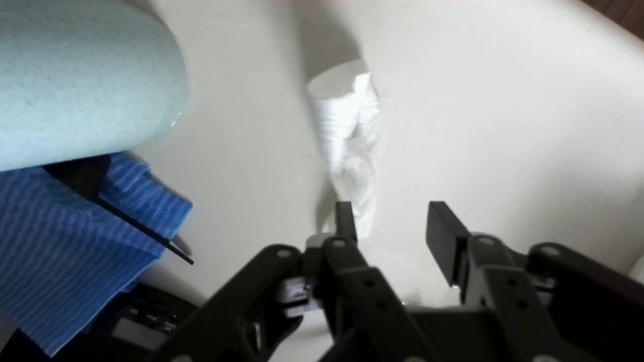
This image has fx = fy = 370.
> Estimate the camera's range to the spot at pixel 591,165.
26.3 cm
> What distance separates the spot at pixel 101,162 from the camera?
24.1 cm
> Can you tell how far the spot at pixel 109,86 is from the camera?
17.6 cm
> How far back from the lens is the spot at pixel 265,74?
24.0 cm
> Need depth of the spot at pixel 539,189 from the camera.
26.9 cm
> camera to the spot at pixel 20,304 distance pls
24.9 cm
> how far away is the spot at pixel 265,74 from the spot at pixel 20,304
22.6 cm
